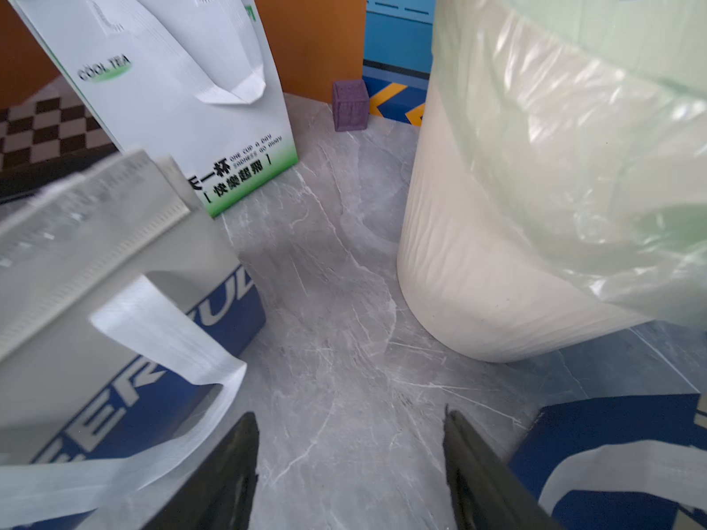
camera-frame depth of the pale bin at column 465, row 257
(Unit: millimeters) ~217 millimeters
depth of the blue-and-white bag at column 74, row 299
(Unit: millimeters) ~116 millimeters
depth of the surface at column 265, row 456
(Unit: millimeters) ~299 millimeters
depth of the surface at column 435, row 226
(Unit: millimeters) ~234 millimeters
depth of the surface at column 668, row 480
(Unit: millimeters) ~152 millimeters
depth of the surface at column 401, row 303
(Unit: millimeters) ~379 millimeters
